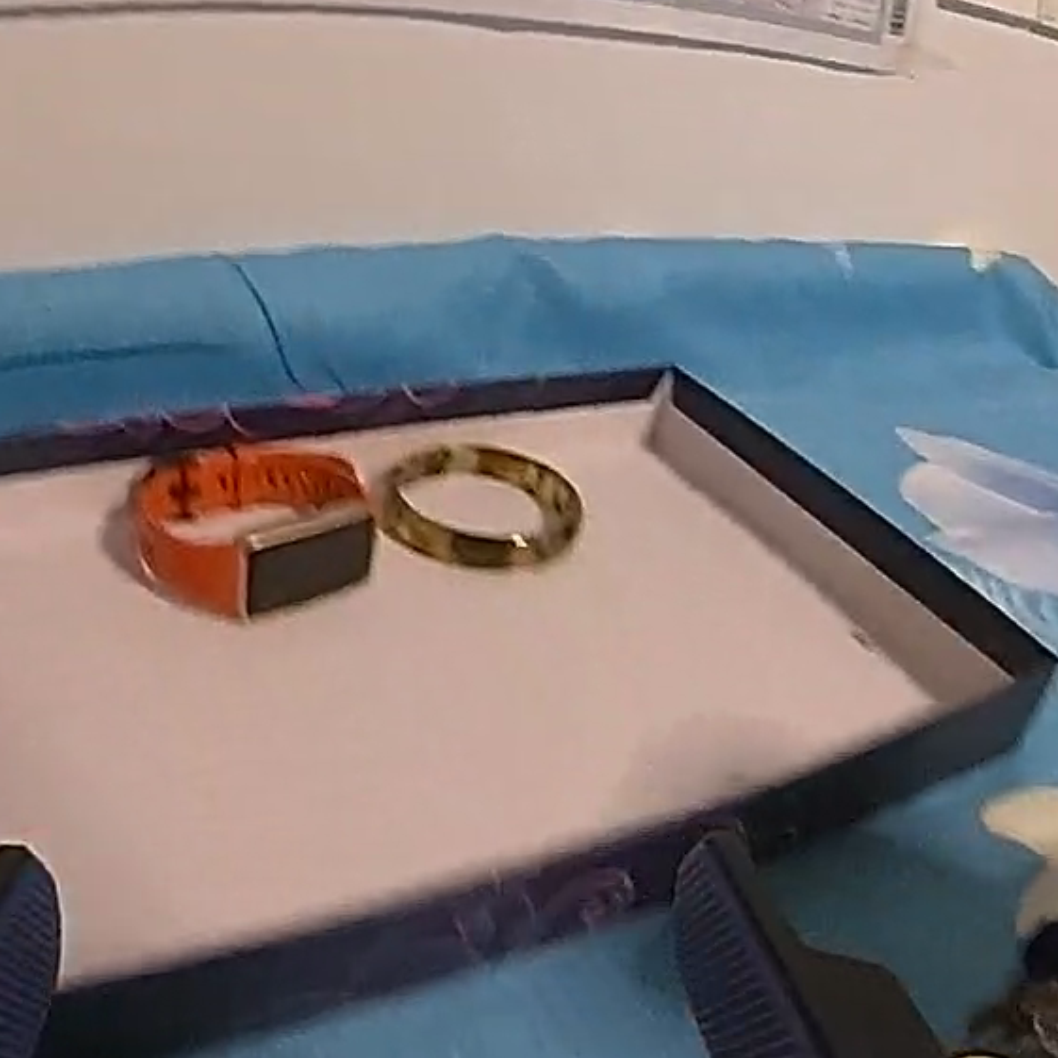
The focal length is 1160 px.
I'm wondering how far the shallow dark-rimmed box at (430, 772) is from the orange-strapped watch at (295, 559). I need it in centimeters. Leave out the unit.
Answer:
7.0
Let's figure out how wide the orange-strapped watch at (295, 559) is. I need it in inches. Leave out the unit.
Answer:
2.5
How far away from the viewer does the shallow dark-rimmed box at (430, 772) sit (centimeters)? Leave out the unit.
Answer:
26.0
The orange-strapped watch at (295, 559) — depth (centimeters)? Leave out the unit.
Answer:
29.8
